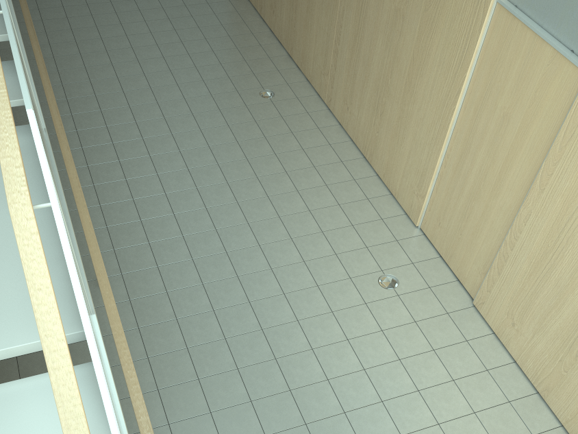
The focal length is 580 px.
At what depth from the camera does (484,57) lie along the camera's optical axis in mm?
4853

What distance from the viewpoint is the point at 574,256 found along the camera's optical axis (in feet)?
13.5

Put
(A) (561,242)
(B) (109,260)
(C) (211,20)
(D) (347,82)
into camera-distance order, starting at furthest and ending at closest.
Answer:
(C) (211,20) → (D) (347,82) → (B) (109,260) → (A) (561,242)

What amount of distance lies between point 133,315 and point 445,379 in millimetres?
2620

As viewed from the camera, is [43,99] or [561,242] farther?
[43,99]

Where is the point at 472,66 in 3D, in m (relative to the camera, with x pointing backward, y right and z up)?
(-4.98, 1.39, 1.08)

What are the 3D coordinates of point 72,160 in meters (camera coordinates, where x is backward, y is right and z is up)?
(-4.90, -1.73, 0.43)

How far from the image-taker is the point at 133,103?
724 centimetres

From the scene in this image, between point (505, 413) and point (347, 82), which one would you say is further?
point (347, 82)

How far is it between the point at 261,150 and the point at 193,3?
349cm

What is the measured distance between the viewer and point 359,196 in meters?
6.26

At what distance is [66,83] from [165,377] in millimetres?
4420

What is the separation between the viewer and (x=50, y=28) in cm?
841

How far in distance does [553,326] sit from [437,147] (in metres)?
1.92

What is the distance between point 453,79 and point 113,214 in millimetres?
3208

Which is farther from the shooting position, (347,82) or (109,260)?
(347,82)

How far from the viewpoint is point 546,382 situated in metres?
4.42

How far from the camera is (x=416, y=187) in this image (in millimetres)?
5876

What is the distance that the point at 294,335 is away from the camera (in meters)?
4.78

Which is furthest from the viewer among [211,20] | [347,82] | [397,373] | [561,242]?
[211,20]

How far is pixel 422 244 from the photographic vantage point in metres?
5.78

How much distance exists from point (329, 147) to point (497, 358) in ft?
10.2

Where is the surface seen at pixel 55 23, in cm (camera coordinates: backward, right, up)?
(-851, -306, 242)
